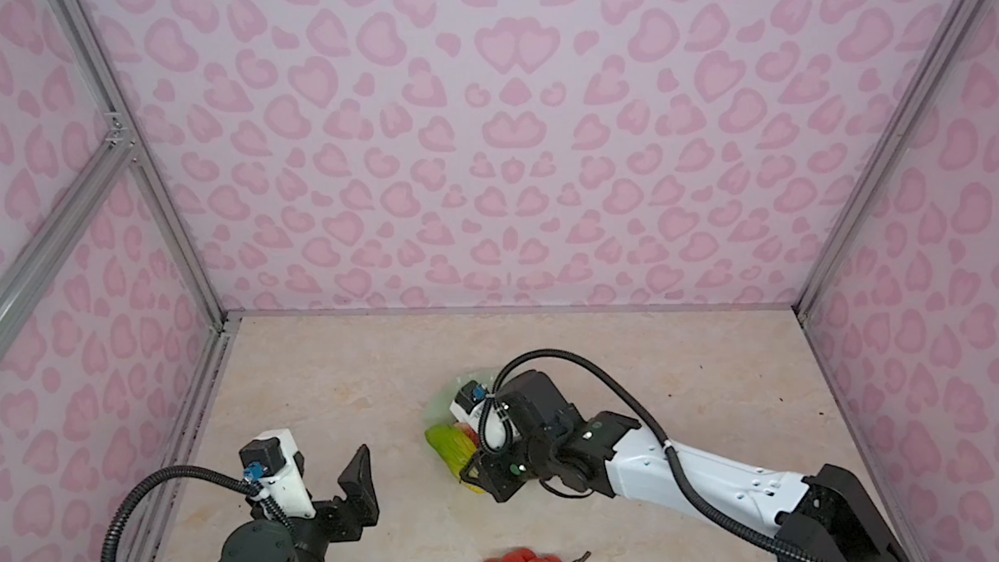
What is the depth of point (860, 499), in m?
0.497
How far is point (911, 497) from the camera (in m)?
0.993
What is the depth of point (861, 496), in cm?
49.9
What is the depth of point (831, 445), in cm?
103.8
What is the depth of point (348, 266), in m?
1.183
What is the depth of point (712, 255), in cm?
117.7
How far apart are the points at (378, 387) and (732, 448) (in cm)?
62.4
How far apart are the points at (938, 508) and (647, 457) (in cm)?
64.8
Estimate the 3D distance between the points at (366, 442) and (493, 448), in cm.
35.7
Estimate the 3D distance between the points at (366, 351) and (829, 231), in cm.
89.2
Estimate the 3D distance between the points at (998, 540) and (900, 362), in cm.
30.4
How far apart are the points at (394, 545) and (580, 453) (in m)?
0.416
